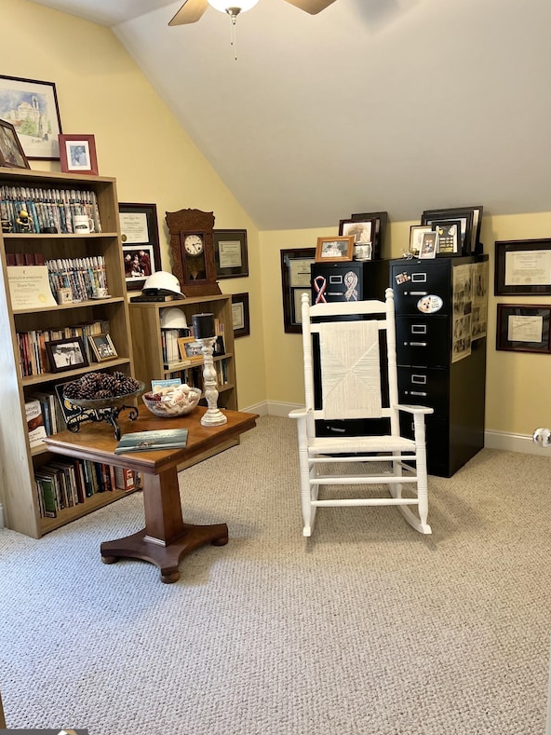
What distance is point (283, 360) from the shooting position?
16.3 feet

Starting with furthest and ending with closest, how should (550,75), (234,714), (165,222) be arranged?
(165,222) → (550,75) → (234,714)

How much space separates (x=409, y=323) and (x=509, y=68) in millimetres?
1346

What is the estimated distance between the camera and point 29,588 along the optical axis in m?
2.63

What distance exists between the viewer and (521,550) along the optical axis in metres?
2.74

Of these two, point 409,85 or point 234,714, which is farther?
point 409,85

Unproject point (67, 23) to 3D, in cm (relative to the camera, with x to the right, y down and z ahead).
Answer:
(-114, -188, 339)

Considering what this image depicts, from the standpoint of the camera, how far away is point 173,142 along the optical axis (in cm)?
411

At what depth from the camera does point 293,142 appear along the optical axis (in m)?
3.89

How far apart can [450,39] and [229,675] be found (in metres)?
2.84

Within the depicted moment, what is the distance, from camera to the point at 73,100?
3457mm

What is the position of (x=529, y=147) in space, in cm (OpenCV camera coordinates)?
(133, -115, 328)

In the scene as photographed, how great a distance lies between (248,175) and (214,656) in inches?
126

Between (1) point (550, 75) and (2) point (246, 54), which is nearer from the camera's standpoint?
(1) point (550, 75)

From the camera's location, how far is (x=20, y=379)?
9.68 ft

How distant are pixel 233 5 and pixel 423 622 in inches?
92.1

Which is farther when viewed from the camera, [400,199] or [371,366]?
[400,199]

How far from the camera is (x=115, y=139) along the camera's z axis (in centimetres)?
372

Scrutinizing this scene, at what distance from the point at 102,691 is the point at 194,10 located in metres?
2.55

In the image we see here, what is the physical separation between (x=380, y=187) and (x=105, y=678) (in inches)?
124

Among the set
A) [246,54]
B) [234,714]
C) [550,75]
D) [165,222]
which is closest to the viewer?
[234,714]

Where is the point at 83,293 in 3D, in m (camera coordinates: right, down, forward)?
(-1.04, -0.40, 3.35)

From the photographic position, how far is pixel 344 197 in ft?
13.7
